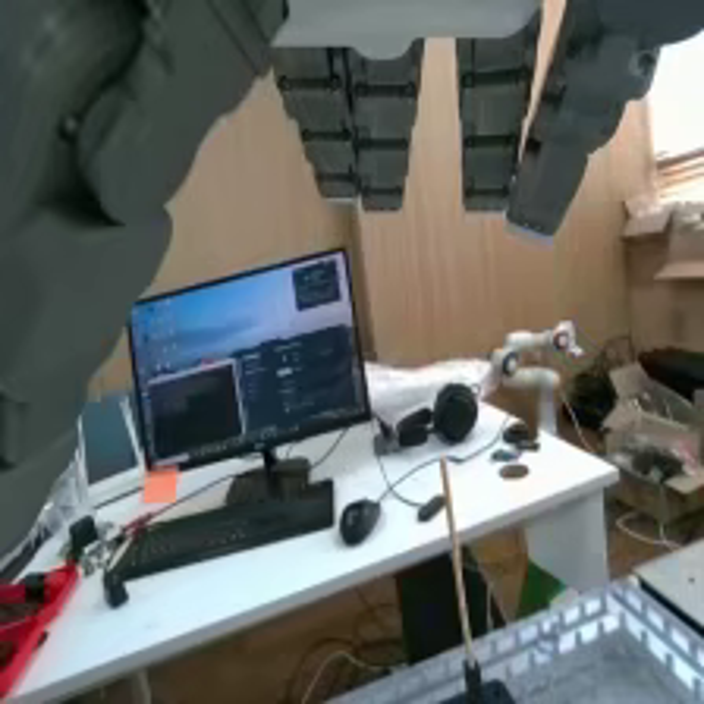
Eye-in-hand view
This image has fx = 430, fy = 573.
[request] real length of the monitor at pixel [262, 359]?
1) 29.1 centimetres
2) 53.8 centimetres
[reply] 2)
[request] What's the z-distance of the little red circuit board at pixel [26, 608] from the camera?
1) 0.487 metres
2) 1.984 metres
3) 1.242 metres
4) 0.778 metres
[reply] 4)
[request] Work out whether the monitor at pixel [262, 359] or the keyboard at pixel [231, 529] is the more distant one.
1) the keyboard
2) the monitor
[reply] 2)
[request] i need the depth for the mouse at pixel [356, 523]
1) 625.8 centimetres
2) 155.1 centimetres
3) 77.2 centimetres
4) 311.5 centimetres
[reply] 3)
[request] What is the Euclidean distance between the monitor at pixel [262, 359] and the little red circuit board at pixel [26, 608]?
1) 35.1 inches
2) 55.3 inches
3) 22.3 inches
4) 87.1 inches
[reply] 3)
